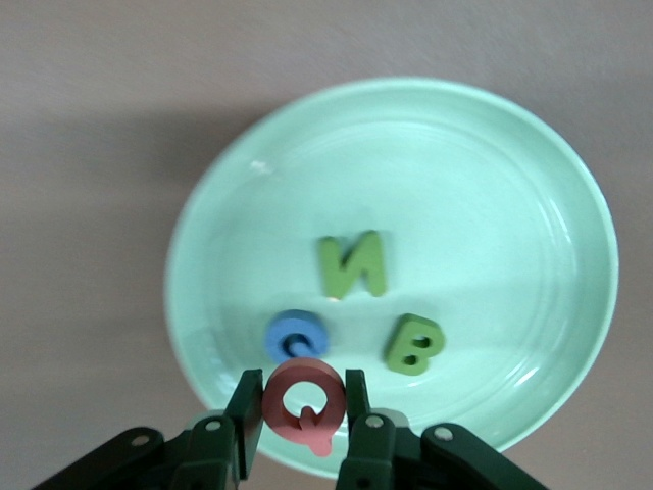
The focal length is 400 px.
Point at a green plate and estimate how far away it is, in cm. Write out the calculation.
Position in the image: (488, 213)
Edges: (179, 223), (617, 286)
Size in the image = √((617 - 179)² + (286 - 223)²) = 443 px
True size ≈ 18.8 cm
Distance from the camera = focal length × true size / size in the image = 400 × 18.8 / 443 = 17.0 cm
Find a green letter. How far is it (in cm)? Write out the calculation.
Position in the image: (363, 260)
Edges: (322, 269), (381, 262)
Size in the image = √((381 - 322)² + (269 - 262)²) = 59 px
True size ≈ 2.8 cm
Distance from the camera = focal length × true size / size in the image = 400 × 2.8 / 59 = 19.0 cm
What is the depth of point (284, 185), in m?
0.175
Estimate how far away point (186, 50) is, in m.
0.164
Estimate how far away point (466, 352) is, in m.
0.207
